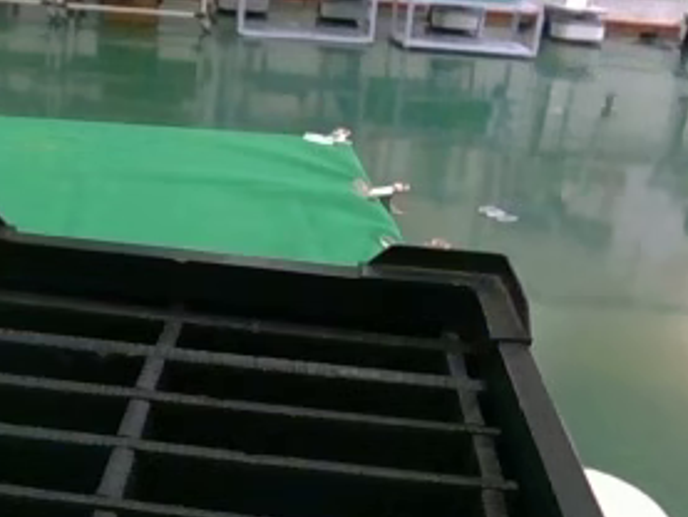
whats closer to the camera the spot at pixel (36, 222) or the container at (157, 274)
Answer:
the container at (157, 274)
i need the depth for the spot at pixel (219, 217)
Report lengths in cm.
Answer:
~109.7 centimetres
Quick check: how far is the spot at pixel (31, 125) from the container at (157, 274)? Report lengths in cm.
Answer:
~94.1 centimetres
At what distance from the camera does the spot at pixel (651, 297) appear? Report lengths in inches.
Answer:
~140.1 inches
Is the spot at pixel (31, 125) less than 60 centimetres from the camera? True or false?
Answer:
false
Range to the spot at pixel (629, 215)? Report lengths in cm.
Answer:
~432.6 centimetres
